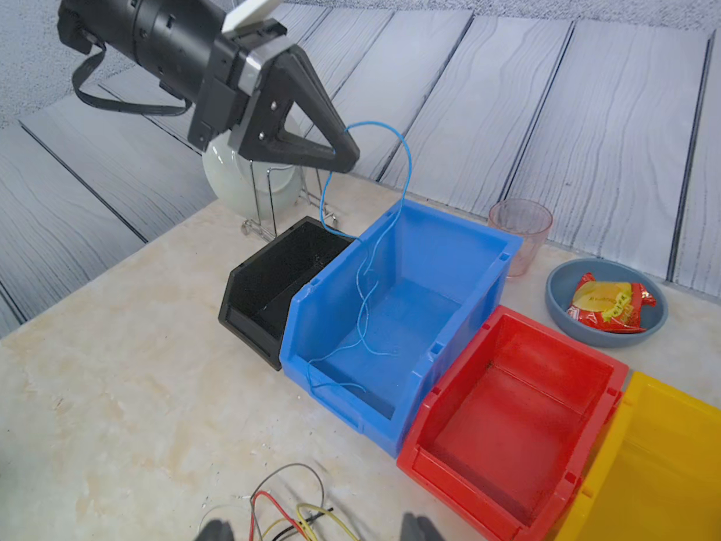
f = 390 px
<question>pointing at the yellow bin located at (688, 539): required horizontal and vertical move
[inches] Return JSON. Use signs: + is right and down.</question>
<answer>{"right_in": 11.7, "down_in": 8.3}</answer>
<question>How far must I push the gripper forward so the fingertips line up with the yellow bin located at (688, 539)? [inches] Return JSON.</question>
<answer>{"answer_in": 5.6}</answer>
